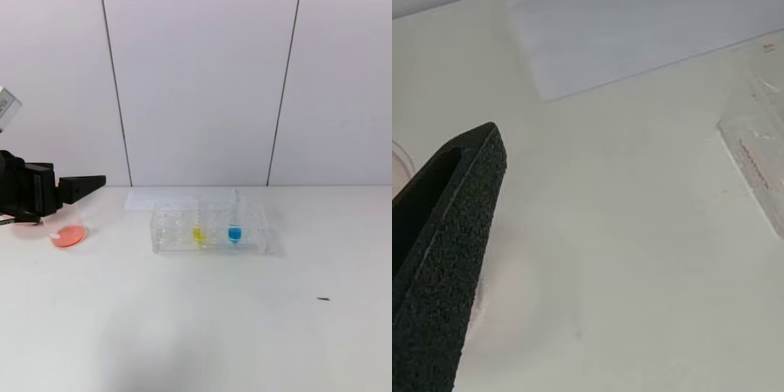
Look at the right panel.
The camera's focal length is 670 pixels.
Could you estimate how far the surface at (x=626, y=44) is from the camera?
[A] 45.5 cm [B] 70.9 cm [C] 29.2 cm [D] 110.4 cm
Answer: A
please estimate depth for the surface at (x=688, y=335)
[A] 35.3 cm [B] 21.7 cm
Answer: A
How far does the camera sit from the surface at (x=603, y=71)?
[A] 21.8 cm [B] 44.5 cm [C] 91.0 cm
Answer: B
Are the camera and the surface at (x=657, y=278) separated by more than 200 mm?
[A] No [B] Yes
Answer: B
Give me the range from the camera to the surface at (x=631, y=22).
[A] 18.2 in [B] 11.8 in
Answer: A
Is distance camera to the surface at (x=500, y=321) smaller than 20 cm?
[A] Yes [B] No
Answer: B
